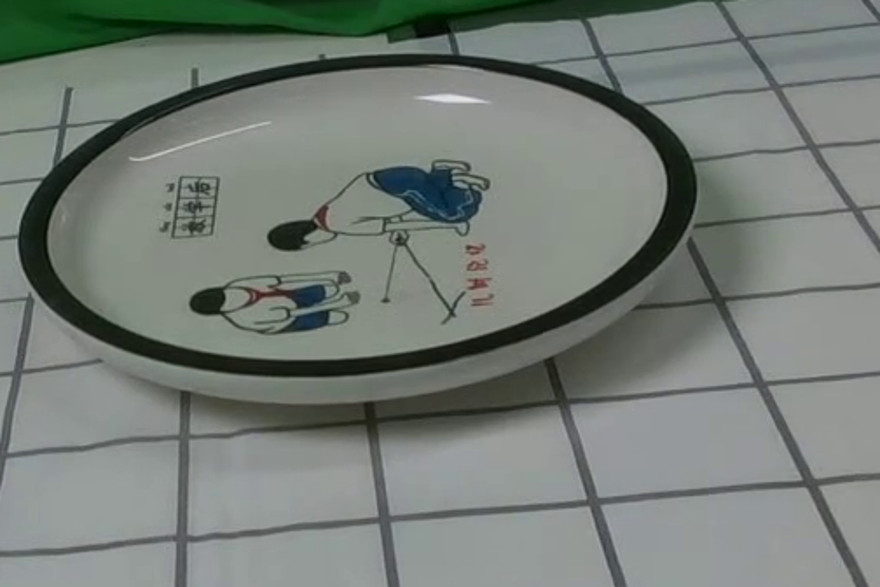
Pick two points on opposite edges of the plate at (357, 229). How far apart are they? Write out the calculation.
Physical size ≈ 18.2 cm
Opposite edges: (23, 265), (695, 194)
Apparent size = √((695 − 23)² + (265 − 194)²) = 676 px
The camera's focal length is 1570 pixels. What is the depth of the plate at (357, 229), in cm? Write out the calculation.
Depth = focal length × physical size ÷ apparent size = 1570 × 18.2 ÷ 676 = 42.3 cm
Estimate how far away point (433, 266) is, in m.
0.441
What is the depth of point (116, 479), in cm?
38.7
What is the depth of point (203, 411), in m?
0.405
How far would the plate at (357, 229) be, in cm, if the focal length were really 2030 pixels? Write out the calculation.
Depth = focal length × physical size ÷ apparent size = 2030 × 18.2 ÷ 676 = 54.7 cm
